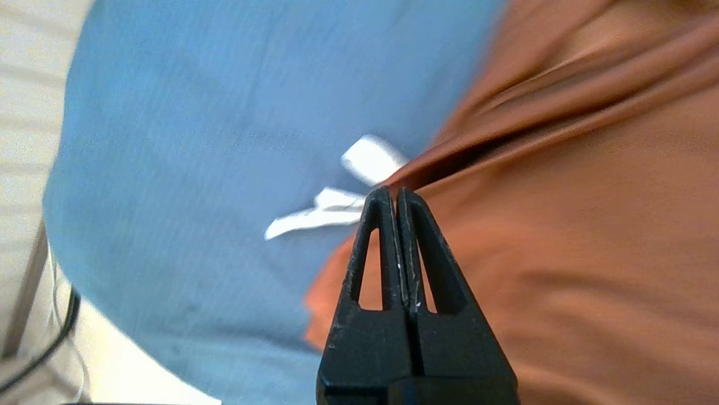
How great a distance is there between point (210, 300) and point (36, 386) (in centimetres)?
155.0

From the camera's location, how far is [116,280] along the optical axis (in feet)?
0.92

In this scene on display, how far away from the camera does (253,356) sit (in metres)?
0.24

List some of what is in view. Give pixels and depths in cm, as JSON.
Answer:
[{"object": "drawstring", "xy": [337, 203], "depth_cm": 20.7}, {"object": "garment", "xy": [561, 225], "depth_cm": 16.8}]

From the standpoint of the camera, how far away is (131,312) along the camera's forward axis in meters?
0.28

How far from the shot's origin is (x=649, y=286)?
0.527ft

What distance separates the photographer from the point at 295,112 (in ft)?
0.70

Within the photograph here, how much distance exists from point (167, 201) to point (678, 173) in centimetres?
28.6

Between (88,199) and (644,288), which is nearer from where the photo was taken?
(644,288)

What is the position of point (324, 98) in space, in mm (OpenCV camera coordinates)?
(-21, -60, 206)

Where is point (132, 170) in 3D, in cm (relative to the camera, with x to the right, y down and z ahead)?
(-16.4, -2.4, 25.7)

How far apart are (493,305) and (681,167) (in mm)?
103

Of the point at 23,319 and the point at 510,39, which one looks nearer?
the point at 510,39

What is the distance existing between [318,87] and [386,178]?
66 millimetres

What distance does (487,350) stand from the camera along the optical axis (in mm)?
75

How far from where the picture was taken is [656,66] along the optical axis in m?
0.14

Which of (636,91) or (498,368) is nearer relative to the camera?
(498,368)

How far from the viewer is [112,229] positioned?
0.895ft
